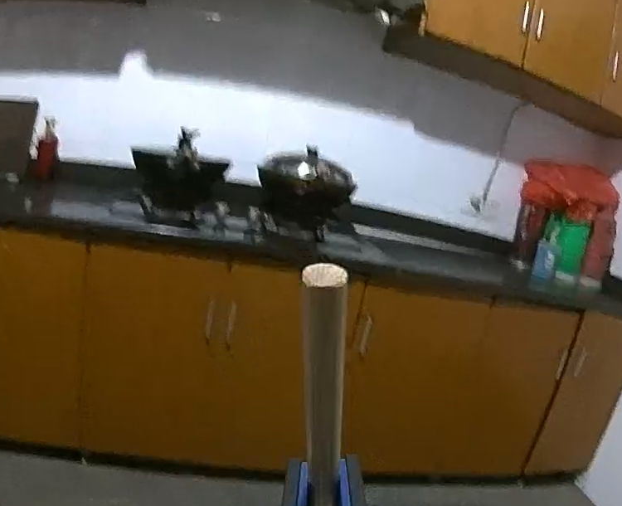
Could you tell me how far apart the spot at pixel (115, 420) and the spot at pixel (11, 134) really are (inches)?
43.8 in

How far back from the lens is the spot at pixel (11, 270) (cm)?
123.1 cm

